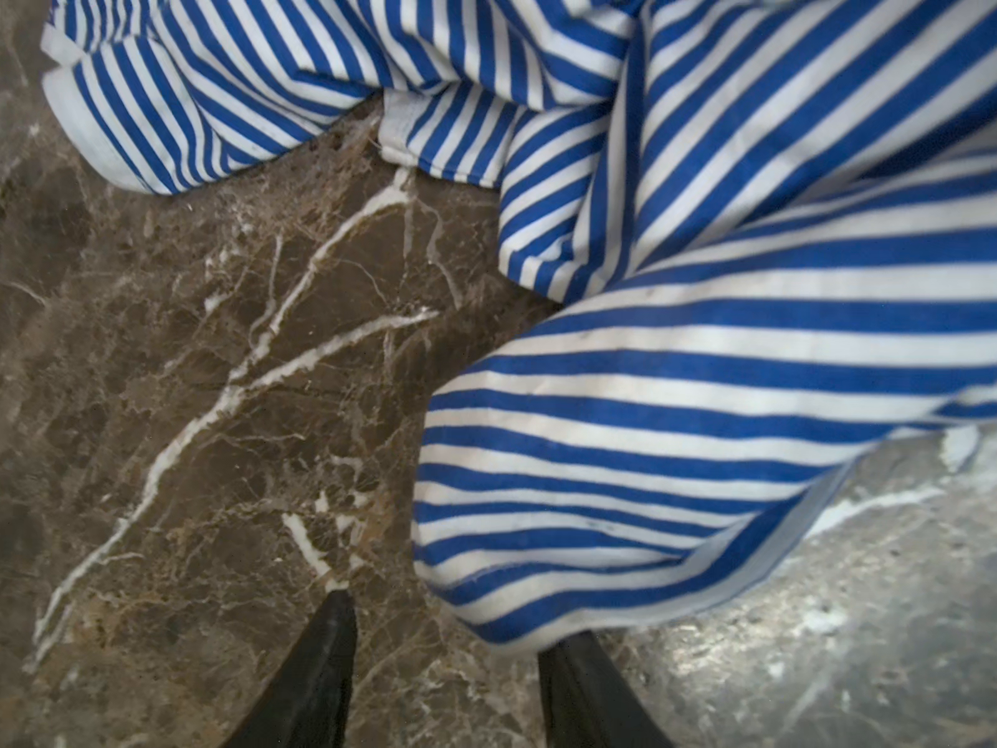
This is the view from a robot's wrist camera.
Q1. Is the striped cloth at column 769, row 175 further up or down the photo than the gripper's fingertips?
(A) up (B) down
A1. A

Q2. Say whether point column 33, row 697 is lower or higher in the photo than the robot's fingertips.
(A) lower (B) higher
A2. A

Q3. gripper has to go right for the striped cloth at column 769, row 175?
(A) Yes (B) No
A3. A

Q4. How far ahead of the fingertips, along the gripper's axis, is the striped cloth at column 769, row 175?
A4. 2.0 centimetres.

